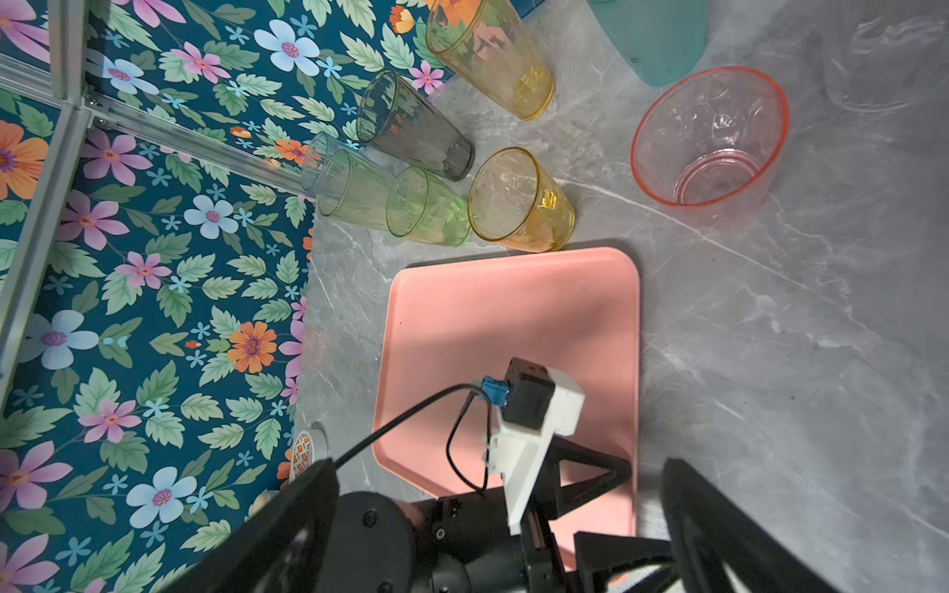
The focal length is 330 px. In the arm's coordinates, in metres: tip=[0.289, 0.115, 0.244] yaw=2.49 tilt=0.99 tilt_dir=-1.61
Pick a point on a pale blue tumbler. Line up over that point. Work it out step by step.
Pale blue tumbler: pixel (654, 29)
Going straight down, the gripper lands at: (684, 419)
Gap right in the image ≈ 0.036 m, ignoring height (the point only appears left of the landing spot because of the viewpoint)
Gap up in the image ≈ 0.268 m
Image right, in the arm's axes = (cos(yaw), sin(yaw)) = (cos(2.49), sin(2.49)) = (-0.795, 0.606)
Image up, in the arm's axes = (-sin(yaw), cos(yaw)) = (-0.606, -0.795)
Move = gap right × image right + gap up × image up = 0.036 × (-0.795, 0.606) + 0.268 × (-0.606, -0.795) = (-0.191, -0.191) m
New position = tip + move = (0.289, 0.115) + (-0.191, -0.191) = (0.098, -0.076) m
Length of the move = √((-0.191)² + (-0.191)²) = 0.270 m
Lined up before moving (within 0.02 m)? 0.270 ≥ 0.02, so no
